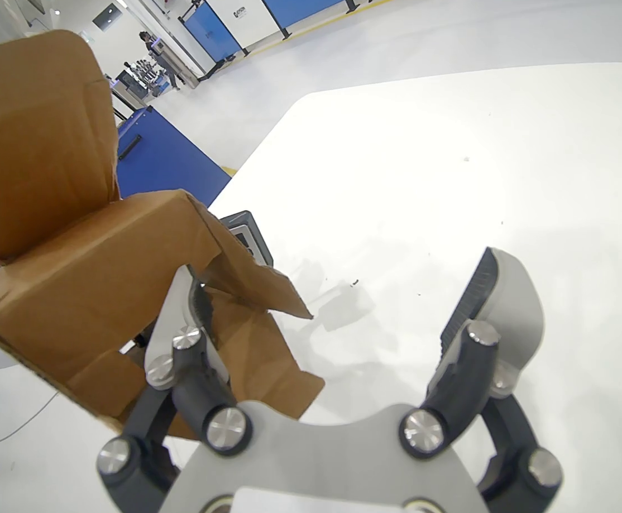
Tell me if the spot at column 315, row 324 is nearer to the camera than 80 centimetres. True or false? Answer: True.
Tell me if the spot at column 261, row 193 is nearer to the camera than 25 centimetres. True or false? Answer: False.
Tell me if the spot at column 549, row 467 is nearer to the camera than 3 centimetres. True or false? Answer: False.
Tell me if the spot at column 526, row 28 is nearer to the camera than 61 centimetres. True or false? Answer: False.
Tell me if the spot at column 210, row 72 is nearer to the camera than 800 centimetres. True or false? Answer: True.
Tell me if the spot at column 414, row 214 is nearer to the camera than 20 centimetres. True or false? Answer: False.
